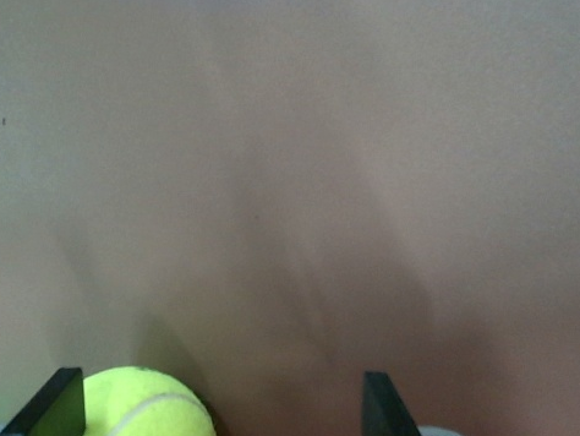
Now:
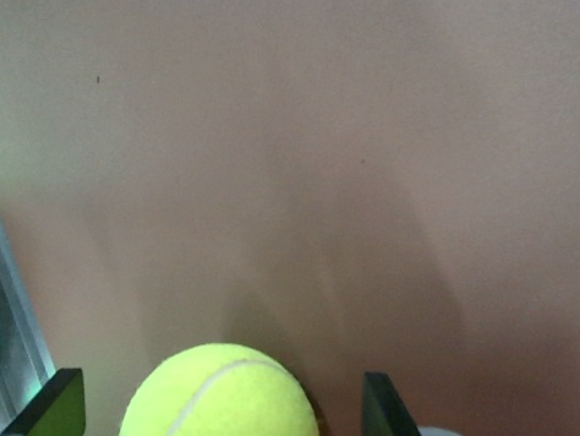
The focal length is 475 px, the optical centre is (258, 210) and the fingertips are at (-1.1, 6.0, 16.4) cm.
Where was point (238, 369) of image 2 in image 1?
[158, 404]
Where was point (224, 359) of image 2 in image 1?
[146, 392]
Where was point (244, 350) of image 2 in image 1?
[163, 381]
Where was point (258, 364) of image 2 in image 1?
[176, 398]
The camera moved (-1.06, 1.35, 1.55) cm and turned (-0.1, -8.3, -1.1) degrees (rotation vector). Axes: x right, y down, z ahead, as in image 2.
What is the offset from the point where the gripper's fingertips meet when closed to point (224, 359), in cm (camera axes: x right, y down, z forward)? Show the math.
Same point in image 1: (146, 392)
Lens distortion: small
Without the rotation = (146, 392) rotated by (0.1, 8.3, 1.1) degrees = (213, 385)
Parallax in y = 385 - 359 = 26 px
Pixels from centre = 385 - 210 = 175 px
Depth = (focal length · move down - pixels from centre · move ahead) / parallax = (475 · 1.35 - 175 · 1.55) / 26 = (641.25 - 271.25) / 26 = 370 / 26 = 14.2 cm
Right of the camera = (x - centre x) · depth / focal length = (224 - 258) · 14.2 / 475 = -1.0 cm
Down from the camera = (y - centre y) · depth / focal length = (359 - 210) · 14.2 / 475 = 4.5 cm
Offset = (right, down, depth) - fingertips = (-1.0, 4.5, 14.2) - (-1.1, 6.0, 16.4) = (0.1, -1.5, -2.2) cm
Is that point where the fingertips would close? maybe
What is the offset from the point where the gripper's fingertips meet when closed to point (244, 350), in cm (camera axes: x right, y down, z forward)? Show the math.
Same point in image 1: (163, 381)
Lens distortion: small
Without the rotation = (163, 381) rotated by (0.1, 8.3, 1.1) degrees = (230, 376)
Parallax in y = 376 - 350 = 26 px
Pixels from centre = 376 - 210 = 166 px
Depth = (focal length · move down - pixels from centre · move ahead) / parallax = (475 · 1.35 - 166 · 1.55) / 26 = (641.25 - 257.3) / 26 = 383.95 / 26 = 14.8 cm
Right of the camera = (x - centre x) · depth / focal length = (244 - 258) · 14.8 / 475 = -0.4 cm
Down from the camera = (y - centre y) · depth / focal length = (350 - 210) · 14.8 / 475 = 4.4 cm
Offset = (right, down, depth) - fingertips = (-0.4, 4.4, 14.8) - (-1.1, 6.0, 16.4) = (0.7, -1.6, -1.6) cm
Is that point where the fingertips would close? maybe
